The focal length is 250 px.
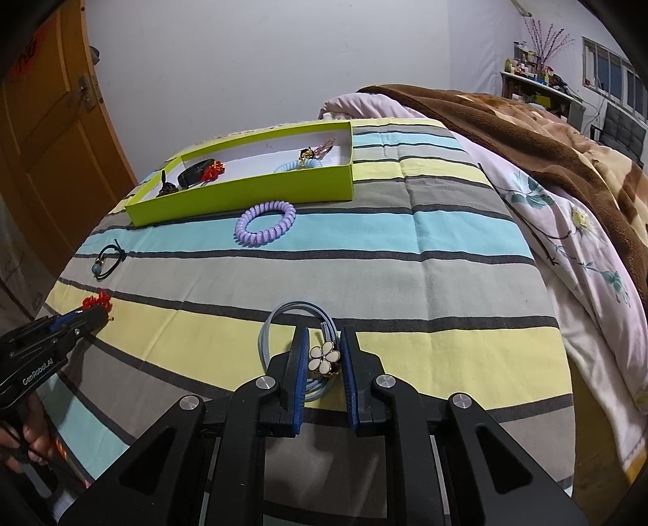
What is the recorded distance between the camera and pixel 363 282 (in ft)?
0.487

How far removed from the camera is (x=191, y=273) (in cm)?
17.7

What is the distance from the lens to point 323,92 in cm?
110.2

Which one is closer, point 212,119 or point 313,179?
point 313,179

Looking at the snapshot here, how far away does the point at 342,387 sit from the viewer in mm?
108

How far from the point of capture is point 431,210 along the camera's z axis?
0.597ft

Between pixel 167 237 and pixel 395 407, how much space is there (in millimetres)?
251

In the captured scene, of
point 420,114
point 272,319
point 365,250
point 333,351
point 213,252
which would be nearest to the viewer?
point 333,351

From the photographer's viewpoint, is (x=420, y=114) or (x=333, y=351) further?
(x=420, y=114)

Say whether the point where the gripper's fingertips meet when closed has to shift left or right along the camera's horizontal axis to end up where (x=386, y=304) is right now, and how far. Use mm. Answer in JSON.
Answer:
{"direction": "right", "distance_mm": 35}

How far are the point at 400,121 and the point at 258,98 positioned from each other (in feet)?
3.395

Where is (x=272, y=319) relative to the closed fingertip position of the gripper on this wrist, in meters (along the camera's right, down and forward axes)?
(-0.029, -0.009, 0.010)

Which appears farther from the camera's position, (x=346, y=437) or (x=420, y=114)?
(x=420, y=114)

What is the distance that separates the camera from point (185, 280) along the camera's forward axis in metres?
0.174

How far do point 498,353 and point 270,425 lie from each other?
0.114m

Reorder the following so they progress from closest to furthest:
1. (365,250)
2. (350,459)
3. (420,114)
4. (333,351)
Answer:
(350,459)
(333,351)
(365,250)
(420,114)

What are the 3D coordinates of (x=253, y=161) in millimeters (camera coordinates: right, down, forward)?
(-94, -152, 309)

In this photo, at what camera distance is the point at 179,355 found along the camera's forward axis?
129 millimetres

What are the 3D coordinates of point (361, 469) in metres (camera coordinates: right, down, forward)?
(0.017, 0.084, 0.080)

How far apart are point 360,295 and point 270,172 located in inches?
8.01

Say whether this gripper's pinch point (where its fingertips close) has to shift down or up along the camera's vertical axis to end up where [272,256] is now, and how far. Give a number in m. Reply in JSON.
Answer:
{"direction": "up", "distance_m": 0.048}

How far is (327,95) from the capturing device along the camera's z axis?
112.1cm

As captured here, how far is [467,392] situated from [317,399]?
0.072 meters

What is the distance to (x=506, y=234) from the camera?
0.155m

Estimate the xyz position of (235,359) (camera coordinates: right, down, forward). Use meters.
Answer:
(-0.047, 0.048, 0.125)

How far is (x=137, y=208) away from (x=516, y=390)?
0.372 m

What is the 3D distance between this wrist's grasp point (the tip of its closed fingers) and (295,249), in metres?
0.073
